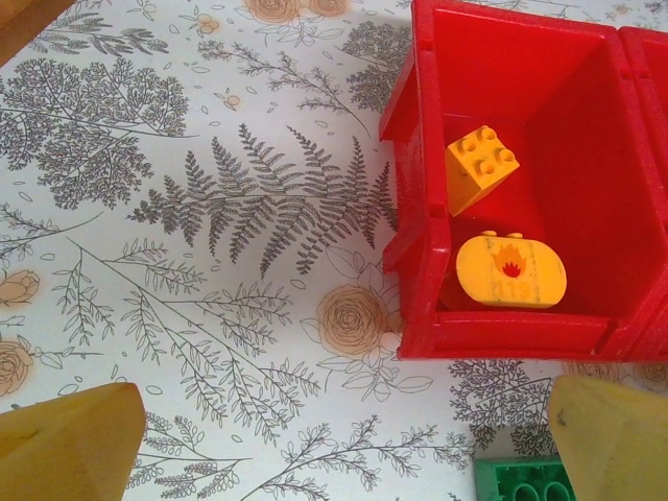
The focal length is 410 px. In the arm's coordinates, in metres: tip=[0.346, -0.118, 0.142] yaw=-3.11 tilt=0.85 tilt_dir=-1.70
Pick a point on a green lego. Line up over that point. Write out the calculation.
Green lego: pixel (511, 479)
Going straight down, the gripper lands at: (299, 409)
Gap right in the image ≈ 0.103 m
Gap up in the image ≈ -0.032 m
Image right, in the arm's axes = (cos(yaw), sin(yaw)) = (cos(-3.11), sin(-3.11)) = (-1.000, -0.032)
Image up, in the arm's axes = (-sin(yaw), cos(yaw)) = (0.032, -1.000)
Move = gap right * image right + gap up * image up = 0.103 * (-1.000, -0.032) + (-0.032) * (0.032, -1.000) = (-0.104, 0.029) m
Target = tip + move = (0.346, -0.118) + (-0.104, 0.029) = (0.242, -0.089) m
Length of the move = sqrt((-0.104)^2 + 0.029^2) = 0.108 m
Lined up before moving (within 0.02 m)? 0.108 >= 0.02, so no
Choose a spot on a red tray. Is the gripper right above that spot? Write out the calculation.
Red tray: pixel (550, 82)
Going straight down, the gripper lands at: (299, 409)
Gap right in the image ≈ 0.145 m
Gap up in the image ≈ 0.187 m
Image right, in the arm's axes = (cos(yaw), sin(yaw)) = (cos(-3.11), sin(-3.11)) = (-1.000, -0.032)
Image up, in the arm's axes = (-sin(yaw), cos(yaw)) = (0.032, -1.000)
Move = gap right * image right + gap up * image up = 0.145 * (-1.000, -0.032) + 0.187 * (0.032, -1.000) = (-0.139, -0.192) m
Target = tip + move = (0.346, -0.118) + (-0.139, -0.192) = (0.207, -0.310) m
Length of the move = sqrt((-0.139)^2 + (-0.192)^2) = 0.237 m
Lined up (within 0.02 m)? 0.237 >= 0.02, so no
